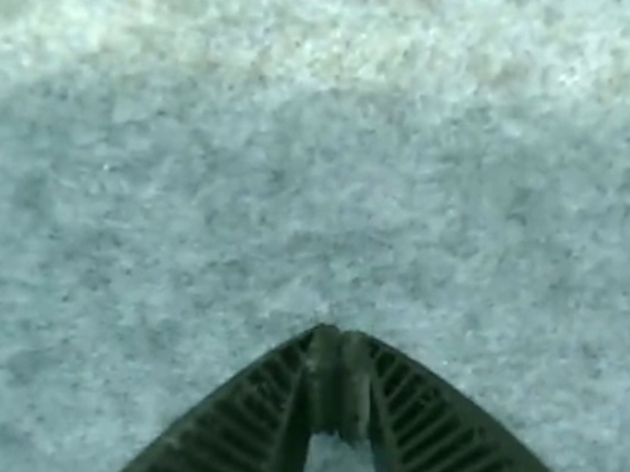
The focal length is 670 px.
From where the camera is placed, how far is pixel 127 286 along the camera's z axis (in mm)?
128

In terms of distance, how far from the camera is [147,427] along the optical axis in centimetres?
13.3

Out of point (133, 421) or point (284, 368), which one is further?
point (133, 421)

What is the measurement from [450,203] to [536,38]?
3.2cm

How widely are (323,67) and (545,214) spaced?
0.155 feet

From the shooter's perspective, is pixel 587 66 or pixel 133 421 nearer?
pixel 587 66

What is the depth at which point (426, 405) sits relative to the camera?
0.099 metres

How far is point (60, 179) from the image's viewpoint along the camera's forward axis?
0.413 feet

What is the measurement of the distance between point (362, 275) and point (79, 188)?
0.172 feet

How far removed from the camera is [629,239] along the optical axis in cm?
11.6

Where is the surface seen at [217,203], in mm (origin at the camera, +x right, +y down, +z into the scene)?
(-17, -6, 123)

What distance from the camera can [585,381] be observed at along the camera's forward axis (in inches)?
4.80

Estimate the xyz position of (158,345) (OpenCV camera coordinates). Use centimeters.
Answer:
(-2.9, 2.0, 13.0)

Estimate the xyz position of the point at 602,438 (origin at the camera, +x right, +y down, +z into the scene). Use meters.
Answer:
(0.054, 0.038, 0.123)

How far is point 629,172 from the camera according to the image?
0.114 meters

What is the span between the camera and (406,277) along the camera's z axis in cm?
12.2

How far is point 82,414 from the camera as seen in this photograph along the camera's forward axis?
0.440 feet

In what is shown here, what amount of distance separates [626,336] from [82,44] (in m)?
0.110
